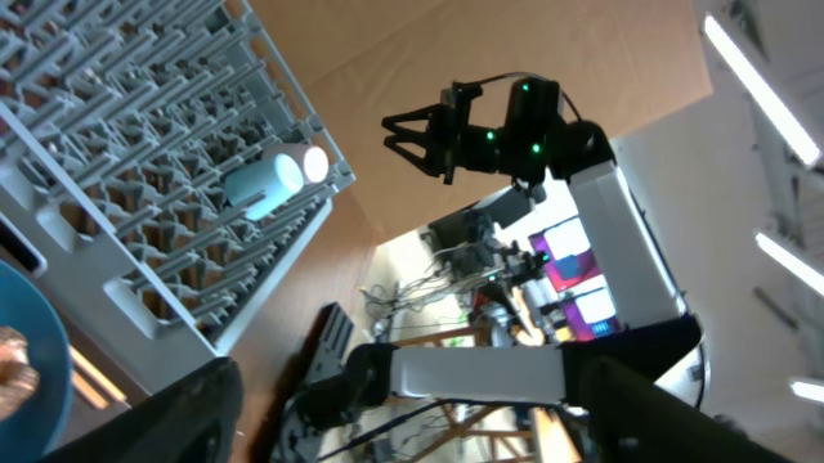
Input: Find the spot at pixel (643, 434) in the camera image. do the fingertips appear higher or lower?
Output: Higher
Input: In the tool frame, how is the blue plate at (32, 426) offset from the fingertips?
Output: 0.259 m left, 0.170 m down, 0.123 m forward
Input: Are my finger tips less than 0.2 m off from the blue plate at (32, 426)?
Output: No
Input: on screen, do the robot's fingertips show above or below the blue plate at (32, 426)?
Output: Above
